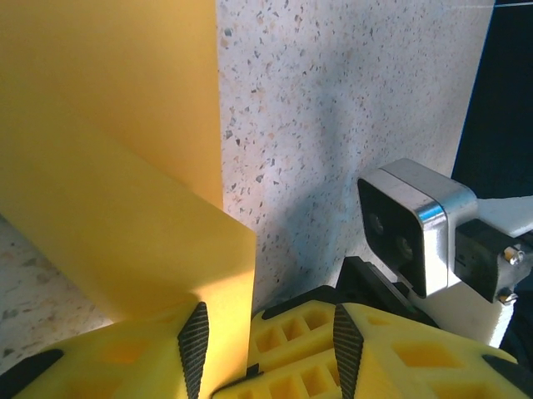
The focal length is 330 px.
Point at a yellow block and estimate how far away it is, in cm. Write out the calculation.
Position in the image: (143, 245)
Edge pixels: (68, 276), (160, 172)
Size in pixels = √((160 − 68)² + (276 − 172)²) = 139 px
Physical size ≈ 3.5 cm
Depth = focal length × physical size / size in pixels = 330 × 3.5 / 139 = 8.3 cm
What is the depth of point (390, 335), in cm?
7.0
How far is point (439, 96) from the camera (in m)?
0.332
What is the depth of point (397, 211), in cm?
11.6
